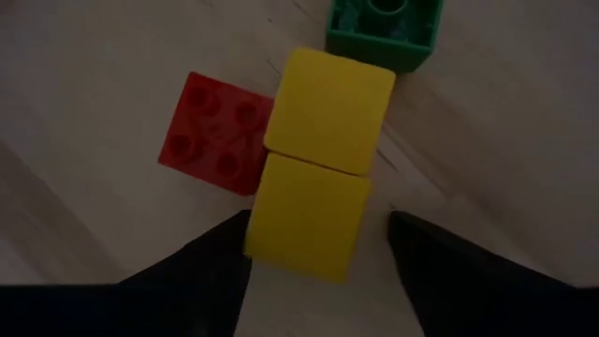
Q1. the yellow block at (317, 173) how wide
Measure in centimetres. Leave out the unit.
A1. 2.8

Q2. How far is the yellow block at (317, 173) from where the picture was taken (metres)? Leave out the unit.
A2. 0.079

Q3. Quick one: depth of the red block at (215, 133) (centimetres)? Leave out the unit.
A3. 9.1

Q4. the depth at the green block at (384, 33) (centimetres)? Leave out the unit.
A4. 9.0

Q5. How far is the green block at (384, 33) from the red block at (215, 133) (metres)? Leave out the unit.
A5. 0.059

